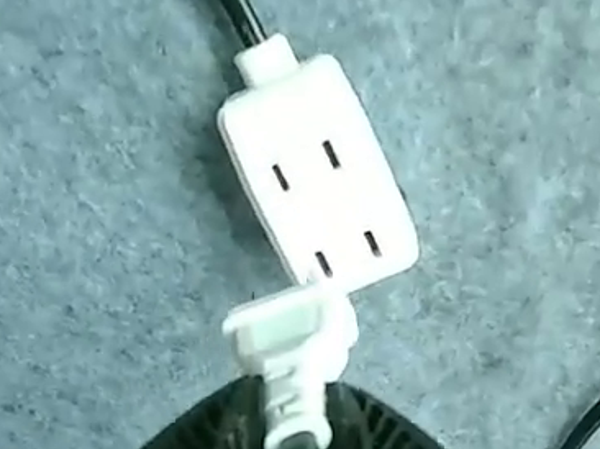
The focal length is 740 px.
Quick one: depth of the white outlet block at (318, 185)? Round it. 6 in
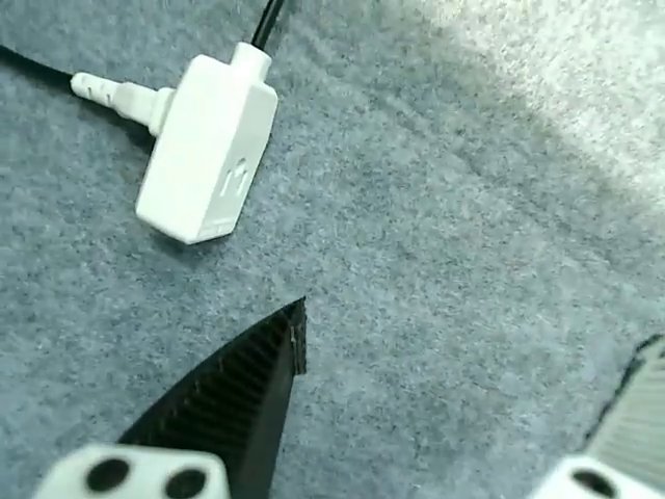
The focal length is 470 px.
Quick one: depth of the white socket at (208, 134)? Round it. 5 in
